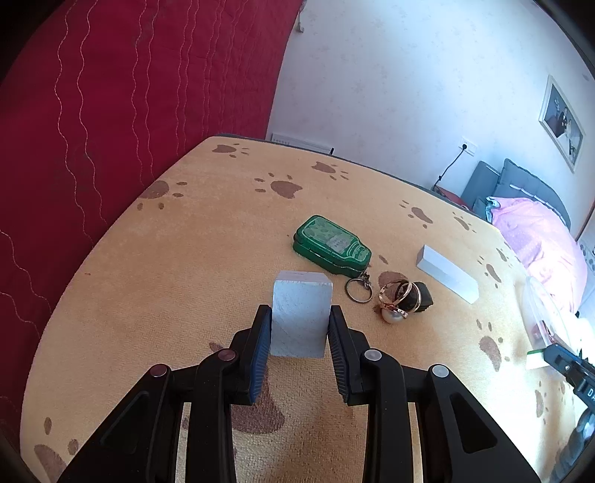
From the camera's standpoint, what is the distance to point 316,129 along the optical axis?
1324mm

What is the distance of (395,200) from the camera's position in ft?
1.124

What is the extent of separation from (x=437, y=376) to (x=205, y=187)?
26.6 centimetres

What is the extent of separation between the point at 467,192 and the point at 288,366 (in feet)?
6.311

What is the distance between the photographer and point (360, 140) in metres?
1.341

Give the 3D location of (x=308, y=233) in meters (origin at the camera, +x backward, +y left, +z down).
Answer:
(-0.193, -0.009, -0.016)

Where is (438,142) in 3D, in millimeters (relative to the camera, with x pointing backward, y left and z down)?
(-1255, -986, -774)

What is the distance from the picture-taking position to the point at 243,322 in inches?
5.56

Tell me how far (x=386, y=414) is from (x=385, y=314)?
120mm

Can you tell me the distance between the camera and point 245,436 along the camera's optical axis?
90mm

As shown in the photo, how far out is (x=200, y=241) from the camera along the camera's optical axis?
0.598 ft

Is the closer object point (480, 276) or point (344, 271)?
point (344, 271)

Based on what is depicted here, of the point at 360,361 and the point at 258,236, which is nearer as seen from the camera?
the point at 360,361

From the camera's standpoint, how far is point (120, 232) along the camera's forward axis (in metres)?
0.163

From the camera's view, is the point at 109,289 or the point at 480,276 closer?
the point at 109,289

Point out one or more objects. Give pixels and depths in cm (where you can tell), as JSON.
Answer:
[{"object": "key ring", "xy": [358, 291]}, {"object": "grey block", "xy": [300, 323], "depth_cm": 11.3}]

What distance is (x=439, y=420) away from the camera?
4.4 cm

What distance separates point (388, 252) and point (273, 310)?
0.547 ft
